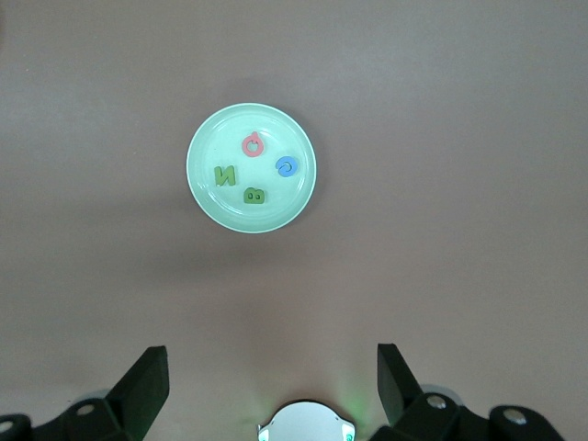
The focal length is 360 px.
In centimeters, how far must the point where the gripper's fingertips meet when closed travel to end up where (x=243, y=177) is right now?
42.7

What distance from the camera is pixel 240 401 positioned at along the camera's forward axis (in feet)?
2.234

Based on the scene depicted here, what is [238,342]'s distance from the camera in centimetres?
64.6

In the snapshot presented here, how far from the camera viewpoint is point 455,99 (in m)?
0.533

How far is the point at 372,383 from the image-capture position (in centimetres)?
66.5

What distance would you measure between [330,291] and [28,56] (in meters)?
0.596

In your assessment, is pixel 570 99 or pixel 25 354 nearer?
pixel 570 99

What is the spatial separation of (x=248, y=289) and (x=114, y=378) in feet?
1.060

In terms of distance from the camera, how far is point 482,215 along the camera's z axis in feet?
1.896

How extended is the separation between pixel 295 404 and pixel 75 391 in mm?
424

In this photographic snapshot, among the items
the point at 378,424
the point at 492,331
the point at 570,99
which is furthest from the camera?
the point at 378,424

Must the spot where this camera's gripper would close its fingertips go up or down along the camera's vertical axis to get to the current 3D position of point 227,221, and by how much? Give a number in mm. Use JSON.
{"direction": "up", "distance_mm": 60}

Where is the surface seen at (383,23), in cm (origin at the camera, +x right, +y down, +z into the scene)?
(12.6, -28.6, 50.8)

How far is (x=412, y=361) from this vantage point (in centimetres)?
65.1

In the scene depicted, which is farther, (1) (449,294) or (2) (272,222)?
(1) (449,294)

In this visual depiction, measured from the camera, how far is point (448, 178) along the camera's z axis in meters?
0.564

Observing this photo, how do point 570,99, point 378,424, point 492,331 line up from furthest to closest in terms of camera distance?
point 378,424
point 492,331
point 570,99

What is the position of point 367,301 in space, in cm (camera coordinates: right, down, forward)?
(12.4, 13.9, 62.1)

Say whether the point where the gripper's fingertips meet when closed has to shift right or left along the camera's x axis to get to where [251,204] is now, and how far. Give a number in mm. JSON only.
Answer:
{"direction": "left", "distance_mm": 61}

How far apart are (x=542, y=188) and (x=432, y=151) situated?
192mm

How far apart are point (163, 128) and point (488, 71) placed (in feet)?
1.631

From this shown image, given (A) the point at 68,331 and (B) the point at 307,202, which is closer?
(B) the point at 307,202

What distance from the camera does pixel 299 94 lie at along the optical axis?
53.5cm

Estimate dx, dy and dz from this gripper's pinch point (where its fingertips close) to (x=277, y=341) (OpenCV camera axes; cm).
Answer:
(-2.2, 15.7, 48.1)

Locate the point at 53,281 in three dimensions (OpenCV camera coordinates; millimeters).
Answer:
(-428, 105, 622)

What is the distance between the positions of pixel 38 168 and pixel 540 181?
2.654 ft

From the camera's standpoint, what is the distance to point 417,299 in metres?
0.619
